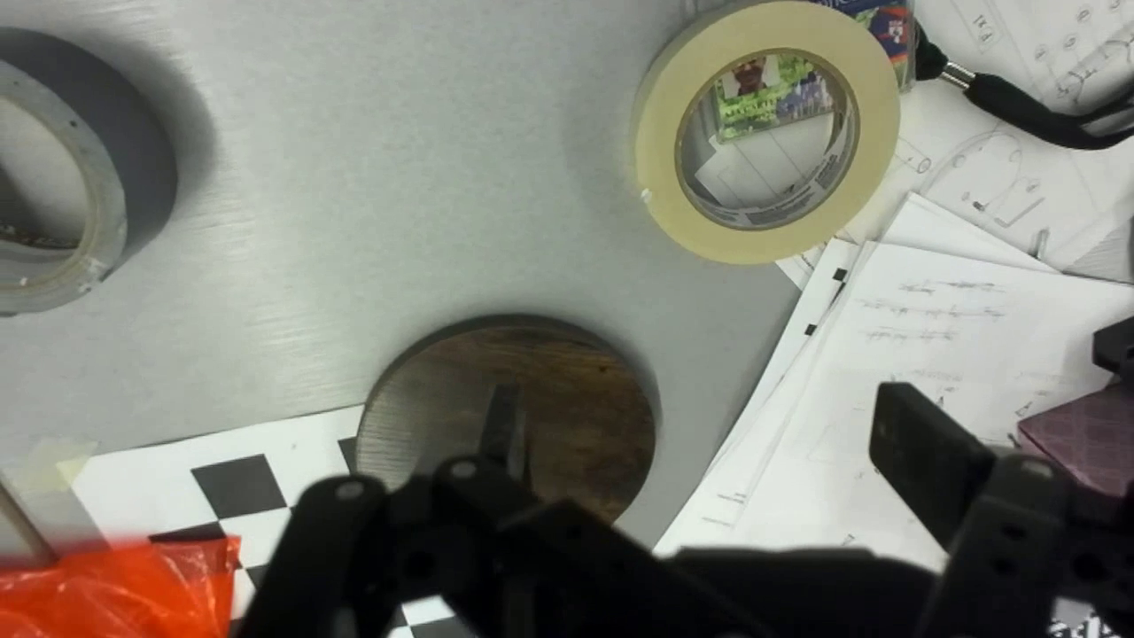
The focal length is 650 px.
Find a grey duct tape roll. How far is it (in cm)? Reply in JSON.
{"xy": [60, 85], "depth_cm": 23.6}
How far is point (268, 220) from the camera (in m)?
0.305
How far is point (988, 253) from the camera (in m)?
0.358
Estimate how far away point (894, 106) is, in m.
0.280
